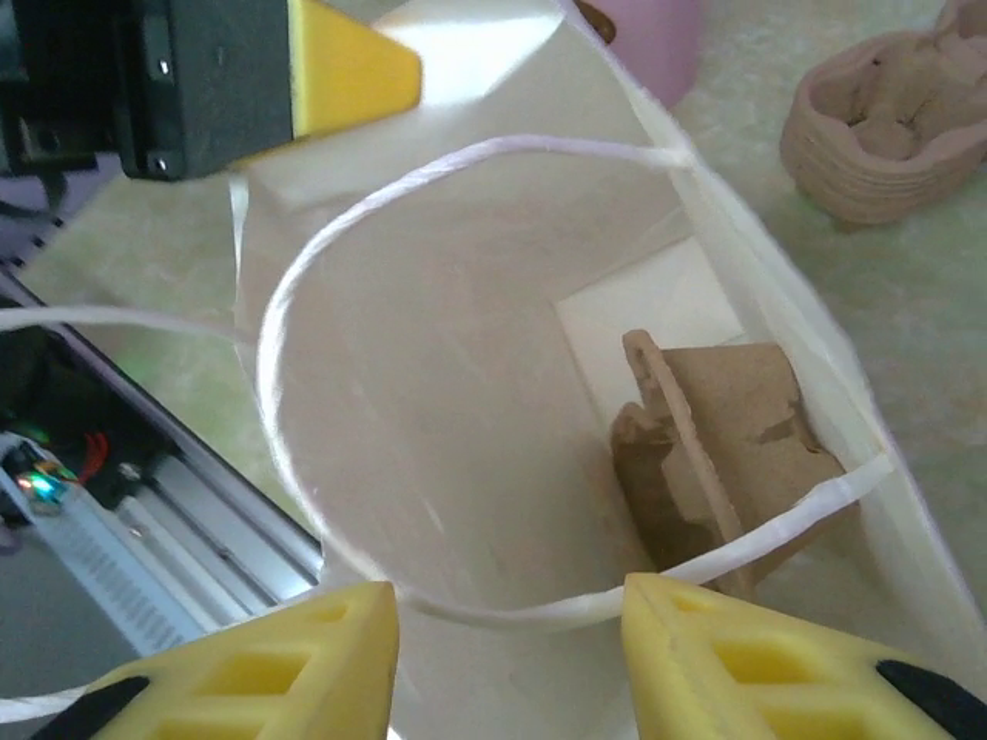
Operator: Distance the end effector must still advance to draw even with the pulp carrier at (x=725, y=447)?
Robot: That'd be 9.0 centimetres.
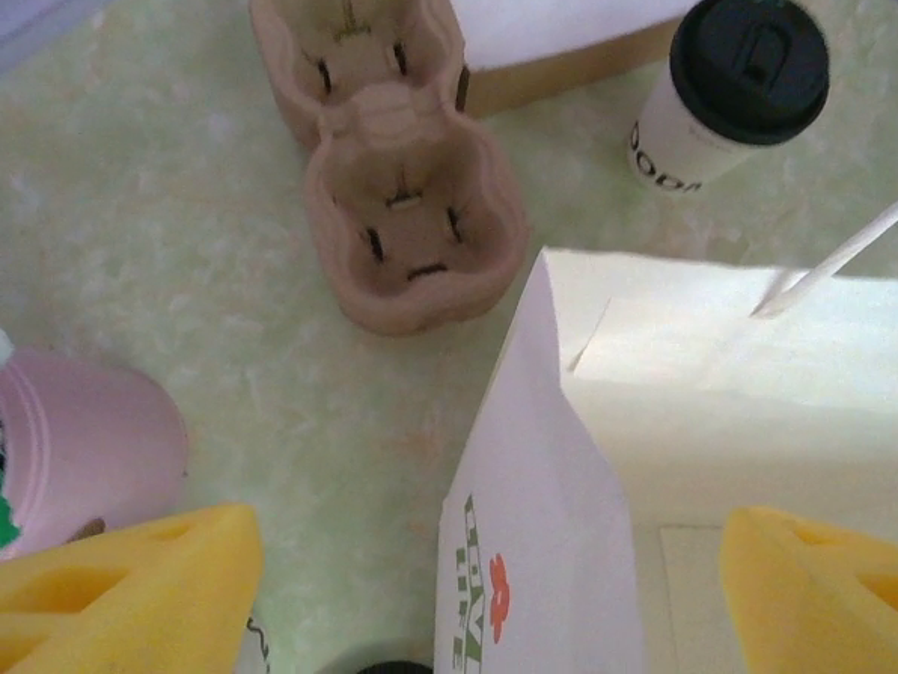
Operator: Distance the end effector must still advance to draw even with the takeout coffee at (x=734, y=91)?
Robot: That'd be 24.5 centimetres.
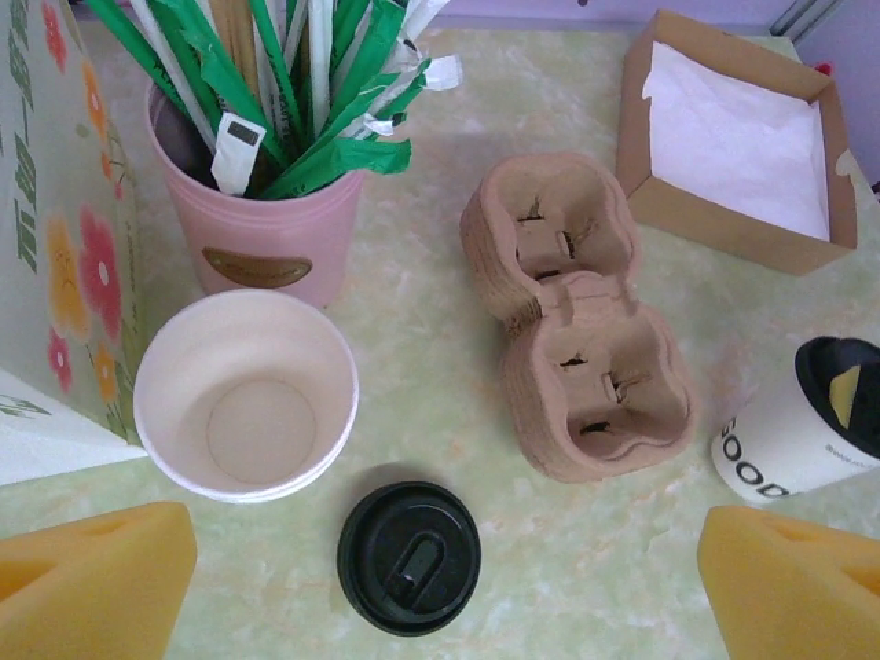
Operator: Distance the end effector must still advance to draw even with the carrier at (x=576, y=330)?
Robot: That'd be 22.7 centimetres.
